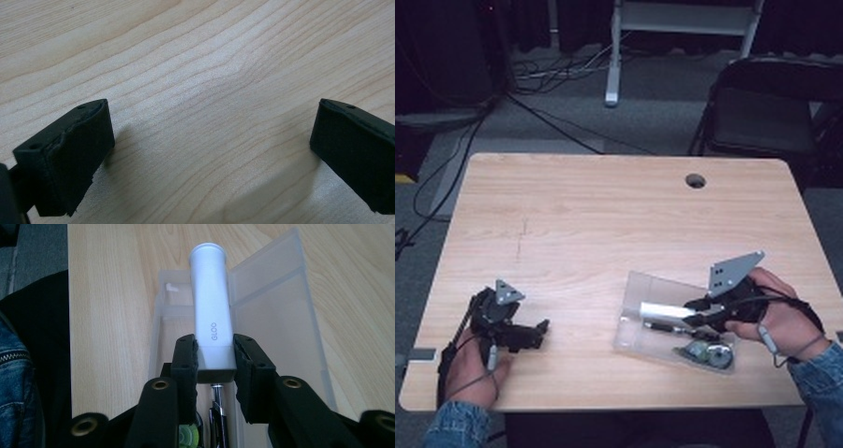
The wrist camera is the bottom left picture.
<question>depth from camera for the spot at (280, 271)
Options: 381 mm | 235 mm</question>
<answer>235 mm</answer>
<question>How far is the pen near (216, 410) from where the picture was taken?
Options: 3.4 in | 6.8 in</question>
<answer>6.8 in</answer>
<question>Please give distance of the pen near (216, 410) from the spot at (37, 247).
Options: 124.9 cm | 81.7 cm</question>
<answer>124.9 cm</answer>
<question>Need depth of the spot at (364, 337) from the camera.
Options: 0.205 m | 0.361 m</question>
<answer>0.205 m</answer>
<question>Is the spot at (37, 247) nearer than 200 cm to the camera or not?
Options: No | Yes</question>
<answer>Yes</answer>
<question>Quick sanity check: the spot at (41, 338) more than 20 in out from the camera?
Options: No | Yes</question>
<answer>No</answer>
